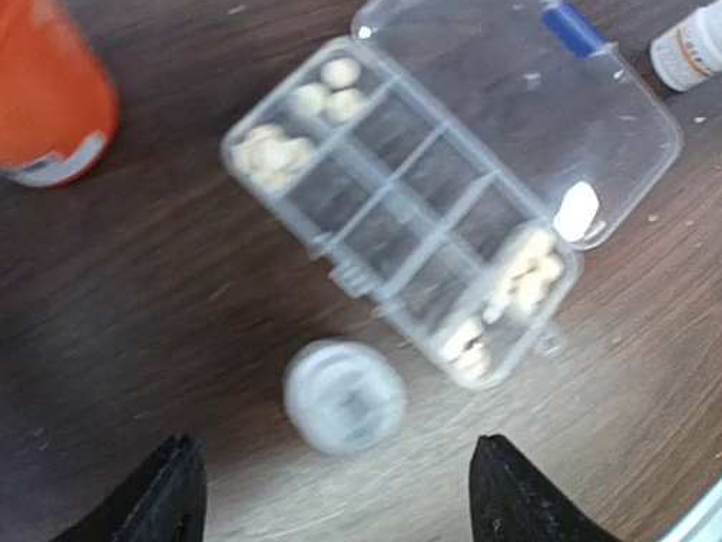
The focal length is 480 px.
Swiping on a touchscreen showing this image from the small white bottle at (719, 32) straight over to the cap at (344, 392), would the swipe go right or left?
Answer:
Left
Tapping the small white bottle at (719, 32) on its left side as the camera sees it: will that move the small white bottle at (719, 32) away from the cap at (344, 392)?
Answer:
Yes
